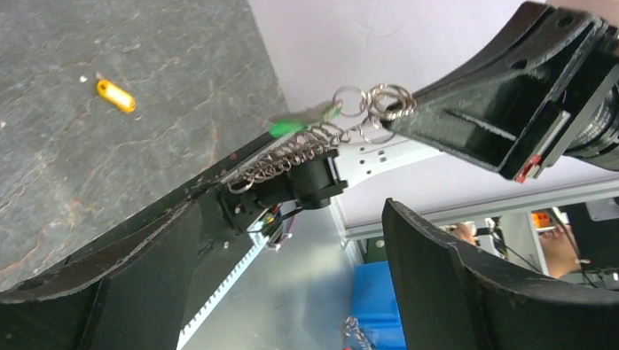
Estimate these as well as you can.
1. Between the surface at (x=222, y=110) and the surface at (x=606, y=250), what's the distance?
0.86 m
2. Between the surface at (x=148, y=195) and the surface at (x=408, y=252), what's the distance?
0.37 m
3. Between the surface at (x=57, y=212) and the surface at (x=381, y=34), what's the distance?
0.65 m
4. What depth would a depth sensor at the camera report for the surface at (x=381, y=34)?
0.76 m
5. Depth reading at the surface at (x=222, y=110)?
0.60 m
